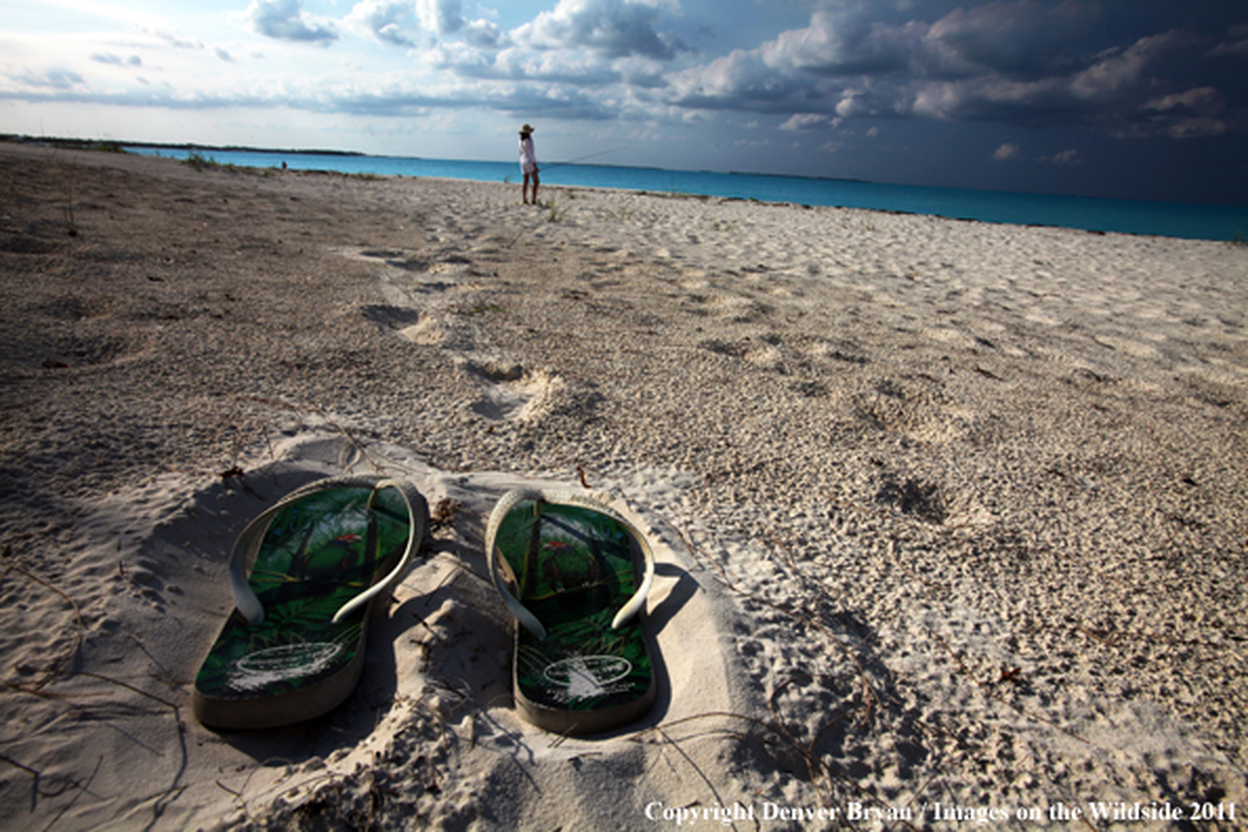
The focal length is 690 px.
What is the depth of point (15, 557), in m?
0.401
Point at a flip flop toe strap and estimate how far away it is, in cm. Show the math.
Position in the image: (263, 522)
Edges: (230, 578), (421, 498)
Apparent span = sqrt((421 - 230)^2 + (578 - 498)^2) = 207 px
Real span: about 12.9 cm
Depth = focal length * real span / apparent span = 690 * 12.9 / 207 = 43.0 cm
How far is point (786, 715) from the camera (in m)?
0.376
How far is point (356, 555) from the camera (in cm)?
48.0
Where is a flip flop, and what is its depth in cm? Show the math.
Position in the image: (307, 599)
Edges: (225, 728), (385, 480)
Apparent span = sqrt((385 - 225)^2 + (728 - 480)^2) = 295 px
Real span: about 19.1 cm
Depth = focal length * real span / apparent span = 690 * 19.1 / 295 = 44.7 cm
